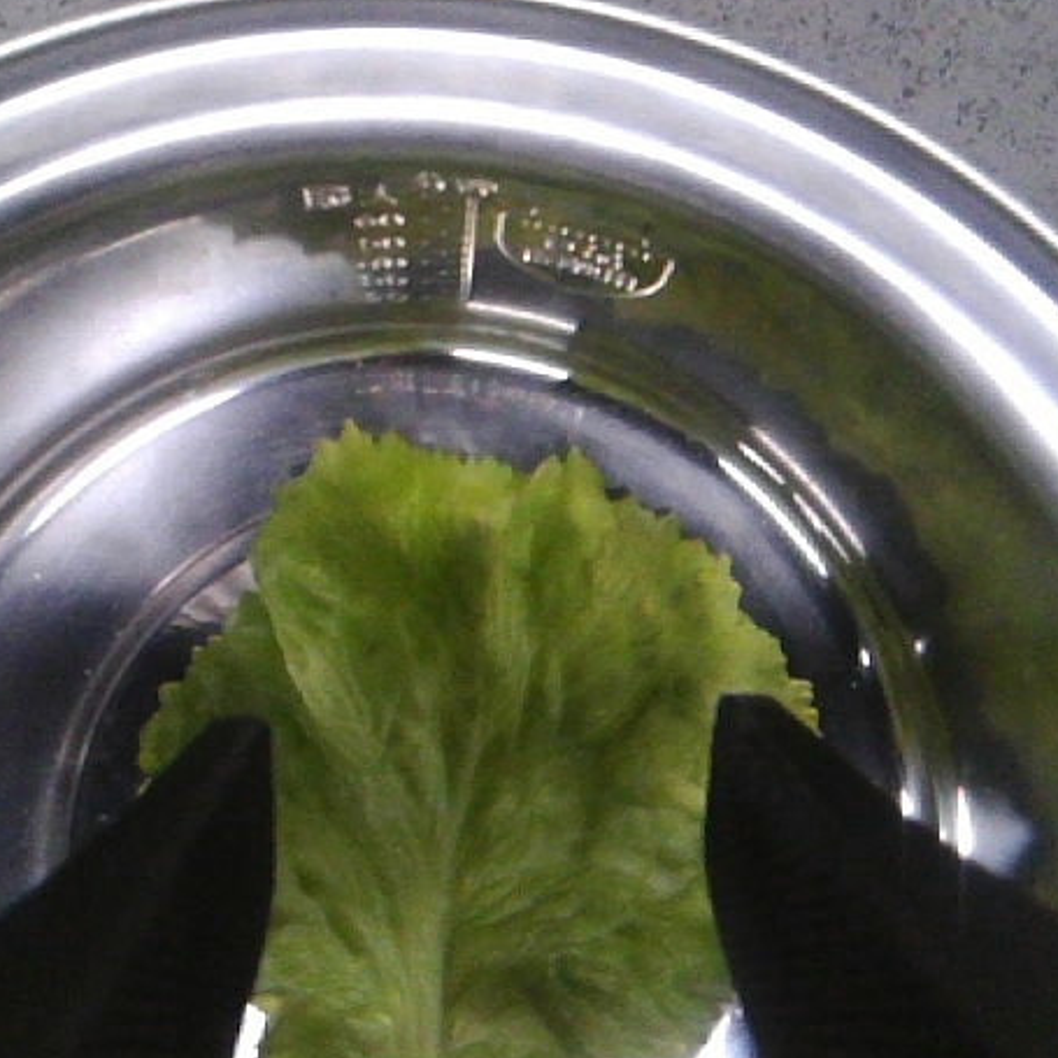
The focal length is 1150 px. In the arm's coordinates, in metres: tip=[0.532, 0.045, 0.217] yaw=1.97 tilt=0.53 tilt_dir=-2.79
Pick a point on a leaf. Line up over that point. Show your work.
Leaf: at (489, 656)
Going straight down, the gripper lands at: (472, 754)
Error right in the picture ≈ 0.002 m
Error up in the picture ≈ 0.013 m
Picture right, in the arm's axes = (cos(yaw), sin(yaw)) = (cos(1.97), sin(1.97)) = (-0.389, 0.921)
Picture up, in the arm's axes = (-sin(yaw), cos(yaw)) = (-0.921, -0.389)
Move = error right · picture right + error up · picture up = 0.002 · (-0.389, 0.921) + 0.013 · (-0.921, -0.389) = (-0.013, -0.003) m
Goal = tip + move = (0.532, 0.045) + (-0.013, -0.003) = (0.519, 0.042) m
Length of the move = √((-0.013)² + (-0.003)²) = 0.013 m
Lined up already (within 0.02 m)? 0.013 < 0.02, so yes
